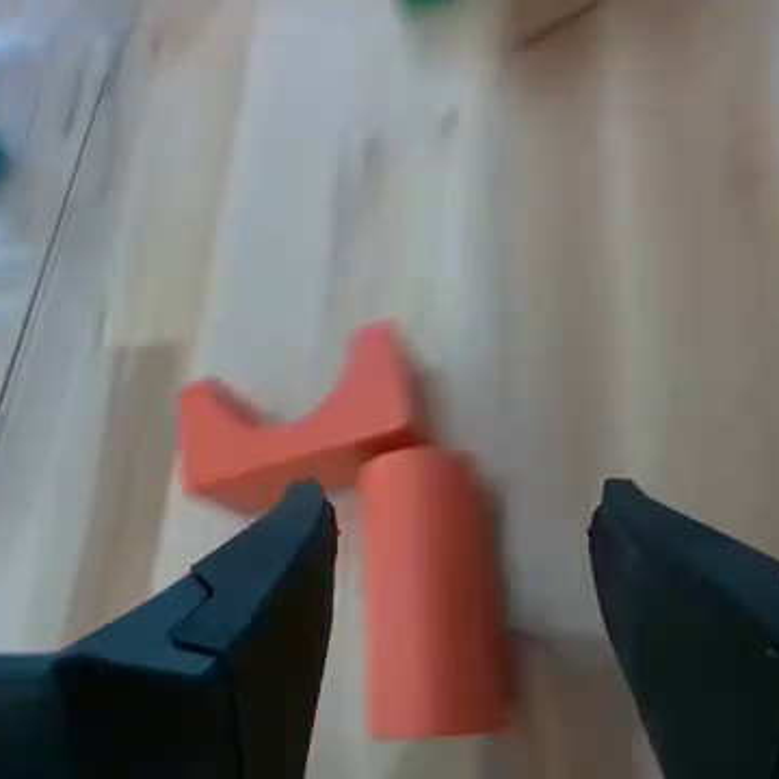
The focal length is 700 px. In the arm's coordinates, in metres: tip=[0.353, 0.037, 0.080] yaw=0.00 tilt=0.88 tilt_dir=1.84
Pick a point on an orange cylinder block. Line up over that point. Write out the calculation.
Orange cylinder block: pixel (433, 585)
Spot straight below the gripper: (529, 606)
Error right in the image ~ -0.017 m
Error up in the image ~ 0.001 m
Image right, in the arm's axes = (cos(yaw), sin(yaw)) = (cos(0.00), sin(0.00)) = (1.000, 0.000)
Image up, in the arm's axes = (-sin(yaw), cos(yaw)) = (0.000, 1.000)
Move = error right * image right + error up * image up = -0.017 * (1.000, 0.000) + 0.001 * (0.000, 1.000) = (-0.017, 0.001) m
Target = tip + move = (0.353, 0.037) + (-0.017, 0.001) = (0.336, 0.038) m
Length of the move = sqrt((-0.017)**2 + 0.001**2) = 0.017 m
Lined up already (within 0.02 m)? 0.017 < 0.02, so yes
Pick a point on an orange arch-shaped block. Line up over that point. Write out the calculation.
Orange arch-shaped block: pixel (304, 423)
Spot straight below the gripper: (529, 606)
Error right in the image ~ -0.046 m
Error up in the image ~ 0.040 m
Image right, in the arm's axes = (cos(yaw), sin(yaw)) = (cos(0.00), sin(0.00)) = (1.000, 0.000)
Image up, in the arm's axes = (-sin(yaw), cos(yaw)) = (0.000, 1.000)
Move = error right * image right + error up * image up = -0.046 * (1.000, 0.000) + 0.040 * (0.000, 1.000) = (-0.046, 0.040) m
Target = tip + move = (0.353, 0.037) + (-0.046, 0.040) = (0.307, 0.077) m
Length of the move = sqrt((-0.046)**2 + 0.040**2) = 0.061 m
Lined up already (within 0.02 m)? 0.061 >= 0.02, so no
